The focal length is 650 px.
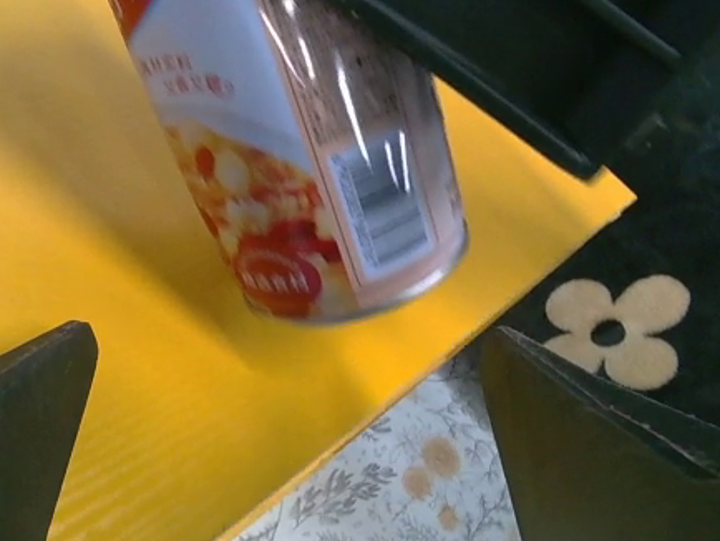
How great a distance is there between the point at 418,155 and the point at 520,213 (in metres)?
0.140

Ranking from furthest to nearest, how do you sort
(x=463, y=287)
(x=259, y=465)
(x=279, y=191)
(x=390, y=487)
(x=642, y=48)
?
(x=390, y=487)
(x=463, y=287)
(x=259, y=465)
(x=279, y=191)
(x=642, y=48)

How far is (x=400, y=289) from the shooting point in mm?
141

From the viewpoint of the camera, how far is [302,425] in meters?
0.168

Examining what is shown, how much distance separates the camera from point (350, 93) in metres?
0.125

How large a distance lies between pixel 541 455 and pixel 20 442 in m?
0.093

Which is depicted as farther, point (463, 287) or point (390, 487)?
point (390, 487)

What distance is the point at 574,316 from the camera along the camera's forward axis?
1.739 feet

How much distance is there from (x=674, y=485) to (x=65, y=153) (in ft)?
0.570

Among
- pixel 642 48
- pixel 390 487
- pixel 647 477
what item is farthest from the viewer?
pixel 390 487

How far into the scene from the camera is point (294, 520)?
51.1 centimetres

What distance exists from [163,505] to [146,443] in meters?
0.015

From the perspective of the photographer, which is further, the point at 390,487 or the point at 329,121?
the point at 390,487

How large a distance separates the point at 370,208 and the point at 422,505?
1.614 feet

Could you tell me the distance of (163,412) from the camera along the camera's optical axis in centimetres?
15.2

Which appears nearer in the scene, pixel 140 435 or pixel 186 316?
pixel 140 435

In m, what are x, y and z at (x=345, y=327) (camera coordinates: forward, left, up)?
(0.194, 0.005, -0.017)

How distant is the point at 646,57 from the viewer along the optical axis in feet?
0.363

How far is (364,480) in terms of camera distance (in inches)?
22.04

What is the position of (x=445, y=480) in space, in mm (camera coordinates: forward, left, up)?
(597, -77, -190)

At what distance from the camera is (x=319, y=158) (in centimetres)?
12.7

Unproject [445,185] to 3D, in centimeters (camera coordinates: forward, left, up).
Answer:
(14.4, -1.9, 1.9)

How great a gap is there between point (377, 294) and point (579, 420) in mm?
51
